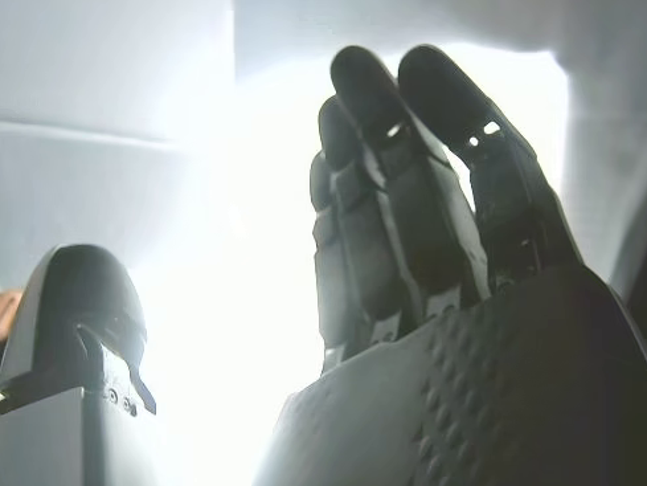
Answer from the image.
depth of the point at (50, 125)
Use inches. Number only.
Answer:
7.3
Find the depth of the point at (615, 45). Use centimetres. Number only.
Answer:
23.9
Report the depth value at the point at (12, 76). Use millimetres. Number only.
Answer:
173
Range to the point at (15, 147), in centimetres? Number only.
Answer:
17.6
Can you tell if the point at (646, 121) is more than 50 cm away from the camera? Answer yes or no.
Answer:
no
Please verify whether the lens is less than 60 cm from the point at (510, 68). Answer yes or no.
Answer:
yes
